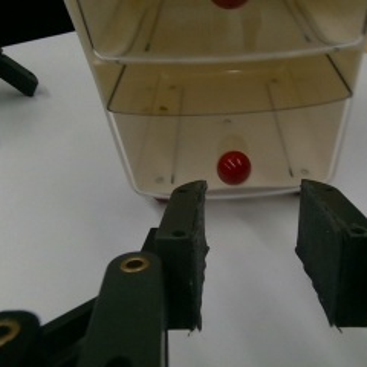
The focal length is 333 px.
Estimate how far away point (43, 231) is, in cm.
21.5
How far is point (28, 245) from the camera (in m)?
0.207
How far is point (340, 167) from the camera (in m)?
0.249
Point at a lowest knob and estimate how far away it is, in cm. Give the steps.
Location: (233, 167)
Opposite edges: (234, 150), (234, 184)
Size in pixels = 184 − 150 = 34 px
True size ≈ 1.7 cm
Depth = focal length × true size ÷ size in pixels = 333 × 1.7 ÷ 34 = 16.7 cm
